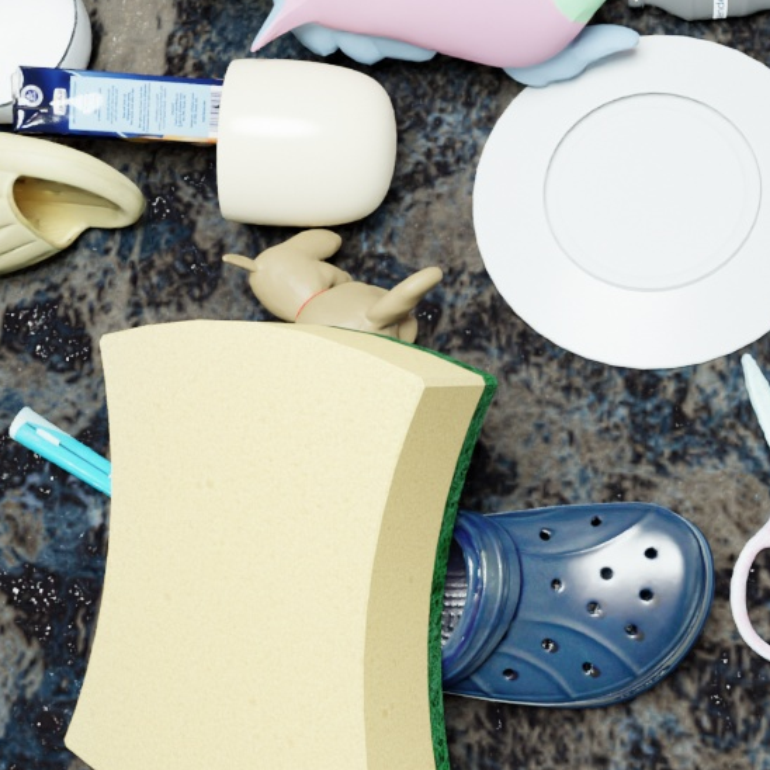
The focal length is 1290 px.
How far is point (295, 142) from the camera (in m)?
0.73
